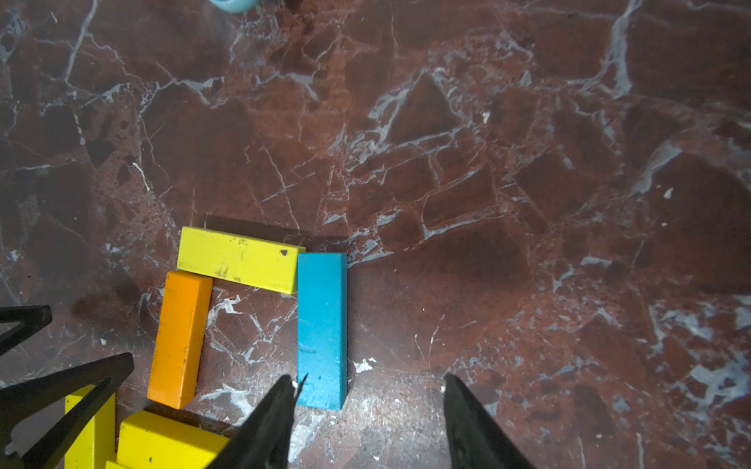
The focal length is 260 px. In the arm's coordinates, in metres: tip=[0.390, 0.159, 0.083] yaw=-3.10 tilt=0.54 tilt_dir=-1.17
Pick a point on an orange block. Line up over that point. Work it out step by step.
Orange block: pixel (189, 287)
Going straight down, the gripper lands at: (393, 325)
Gap right in the image ~ -0.140 m
Gap up in the image ~ 0.020 m
Image right, in the arm's axes = (cos(yaw), sin(yaw)) = (cos(-3.10), sin(-3.10)) = (-0.999, -0.042)
Image up, in the arm's axes = (-sin(yaw), cos(yaw)) = (0.042, -0.999)
Move = gap right * image right + gap up * image up = -0.140 * (-0.999, -0.042) + 0.020 * (0.042, -0.999) = (0.141, -0.014) m
Target = tip + move = (0.390, 0.159) + (0.141, -0.014) = (0.531, 0.145) m
Distance to move = sqrt(0.141**2 + (-0.014)**2) = 0.142 m
Lined up before the move (within 0.02 m)? 0.142 >= 0.02, so no
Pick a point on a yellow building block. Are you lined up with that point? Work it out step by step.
Yellow building block: pixel (256, 262)
Going straight down, the gripper lands at: (393, 325)
Gap right in the image ~ -0.088 m
Gap up in the image ~ 0.037 m
Image right, in the arm's axes = (cos(yaw), sin(yaw)) = (cos(-3.10), sin(-3.10)) = (-0.999, -0.042)
Image up, in the arm's axes = (-sin(yaw), cos(yaw)) = (0.042, -0.999)
Move = gap right * image right + gap up * image up = -0.088 * (-0.999, -0.042) + 0.037 * (0.042, -0.999) = (0.089, -0.033) m
Target = tip + move = (0.390, 0.159) + (0.089, -0.033) = (0.479, 0.126) m
Distance to move = sqrt(0.089**2 + (-0.033)**2) = 0.095 m
Lined up (within 0.02 m)? 0.095 >= 0.02, so no
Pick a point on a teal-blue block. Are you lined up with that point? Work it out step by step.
Teal-blue block: pixel (322, 269)
Going straight down, the gripper lands at: (393, 325)
Gap right in the image ~ -0.043 m
Gap up in the image ~ 0.034 m
Image right, in the arm's axes = (cos(yaw), sin(yaw)) = (cos(-3.10), sin(-3.10)) = (-0.999, -0.042)
Image up, in the arm's axes = (-sin(yaw), cos(yaw)) = (0.042, -0.999)
Move = gap right * image right + gap up * image up = -0.043 * (-0.999, -0.042) + 0.034 * (0.042, -0.999) = (0.044, -0.032) m
Target = tip + move = (0.390, 0.159) + (0.044, -0.032) = (0.434, 0.127) m
Distance to move = sqrt(0.044**2 + (-0.032)**2) = 0.054 m
Lined up (within 0.02 m)? 0.054 >= 0.02, so no
